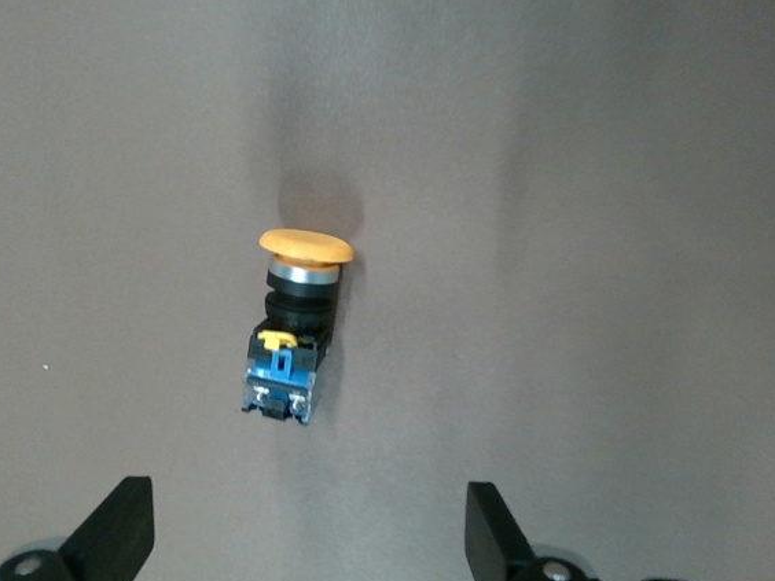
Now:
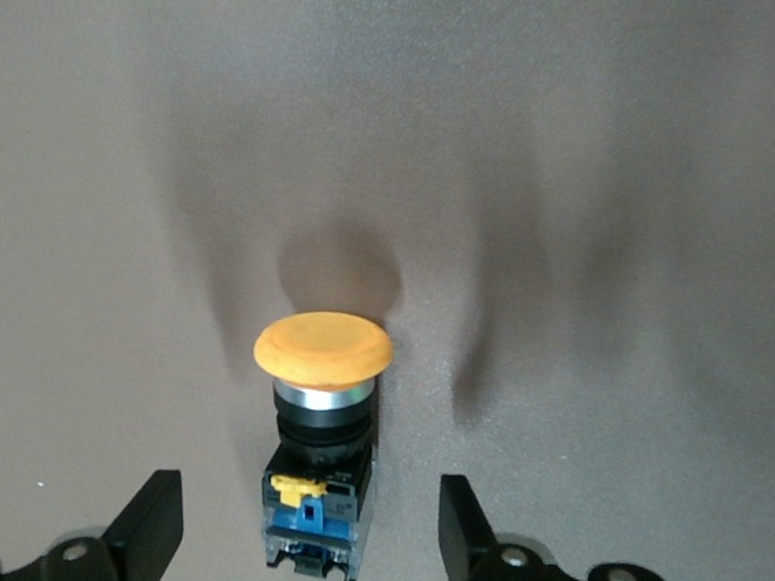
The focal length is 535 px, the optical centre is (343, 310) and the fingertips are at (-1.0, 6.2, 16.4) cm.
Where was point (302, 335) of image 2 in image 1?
[293, 235]
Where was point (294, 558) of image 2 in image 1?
[263, 407]
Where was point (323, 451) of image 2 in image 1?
[298, 316]
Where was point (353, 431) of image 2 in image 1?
[322, 306]
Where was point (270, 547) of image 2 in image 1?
[245, 394]
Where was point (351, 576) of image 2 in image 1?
[306, 418]
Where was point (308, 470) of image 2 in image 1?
[285, 330]
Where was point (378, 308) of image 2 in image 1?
[345, 233]
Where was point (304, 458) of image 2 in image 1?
[283, 321]
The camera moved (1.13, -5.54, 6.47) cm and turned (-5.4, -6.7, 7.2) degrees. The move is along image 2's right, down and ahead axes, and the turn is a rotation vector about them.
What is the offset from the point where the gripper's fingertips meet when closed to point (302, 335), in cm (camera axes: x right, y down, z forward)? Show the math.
In image 1: (293, 235)
Lens distortion: small
Corrected for the turn = (293, 235) rotated by (5.4, 6.7, -7.2) degrees = (343, 186)
Shift in y = 186 - 335 = -149 px
Pixels from centre = 186 - 310 = -124 px
Depth = (focal length · move down - pixels from centre · move ahead) / shift = (535 · (-5.54) - (-124) · 6.47) / (-149) = (-2963.9 - (-802.28)) / (-149) = -2161.62 / (-149) = 14.5 cm
Right of the camera = (x - centre x) · depth / focal length = (302 - 343) · 14.5 / 535 = -1.1 cm
Down from the camera = (y - centre y) · depth / focal length = (335 - 310) · 14.5 / 535 = 0.7 cm
Offset = (right, down, depth) - fingertips = (-1.1, 0.7, 14.5) - (-1.0, 6.2, 16.4) = (-0.1, -5.5, -1.9) cm
Would closing now pinch that exact spot? no
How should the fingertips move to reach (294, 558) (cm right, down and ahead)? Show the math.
In image 1: (263, 407)
Lens distortion: small
Corrected for the turn = (263, 407) rotated by (5.4, 6.7, -7.2) degrees = (336, 360)
Shift in y = 360 - 558 = -198 px
Pixels from centre = 360 - 310 = 50 px
Depth = (focal length · move down - pixels from centre · move ahead) / shift = (535 · (-5.54) - 50 · 6.47) / (-198) = (-2963.9 - 323.5) / (-198) = -3287.4 / (-198) = 16.6 cm
Right of the camera = (x - centre x) · depth / focal length = (294 - 343) · 16.6 / 535 = -1.5 cm
Down from the camera = (y - centre y) · depth / focal length = (558 - 310) · 16.6 / 535 = 7.7 cm
Offset = (right, down, depth) - fingertips = (-1.5, 7.7, 16.6) - (-1.0, 6.2, 16.4) = (-0.5, 1.5, 0.2) cm
Would closing now pinch that exact spot? maybe
